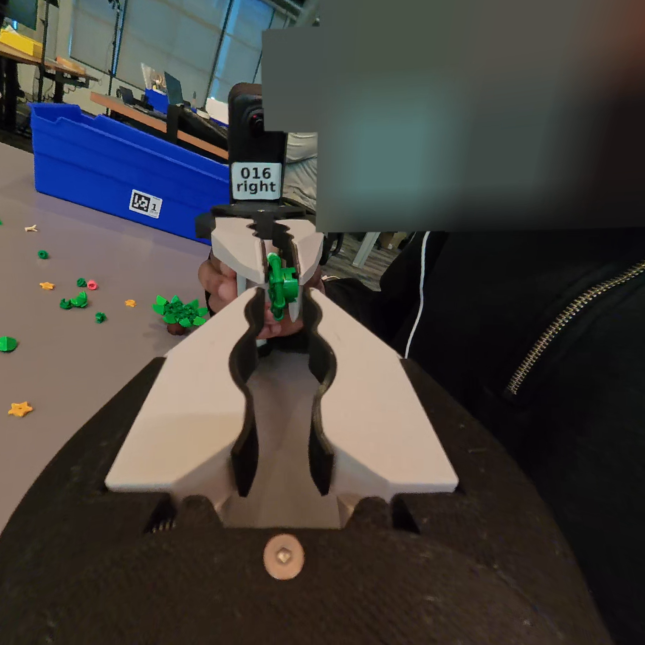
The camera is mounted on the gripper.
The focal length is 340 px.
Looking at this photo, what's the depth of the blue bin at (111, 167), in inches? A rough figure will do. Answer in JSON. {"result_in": 17}
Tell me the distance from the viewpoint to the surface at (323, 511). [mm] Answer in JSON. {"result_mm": 211}
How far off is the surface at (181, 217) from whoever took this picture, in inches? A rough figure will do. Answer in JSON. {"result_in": 19}
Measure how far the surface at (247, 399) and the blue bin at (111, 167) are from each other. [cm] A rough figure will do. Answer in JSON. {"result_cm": 49}
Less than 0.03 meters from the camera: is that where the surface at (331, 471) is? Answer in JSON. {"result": false}
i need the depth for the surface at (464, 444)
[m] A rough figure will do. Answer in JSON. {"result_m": 0.07}
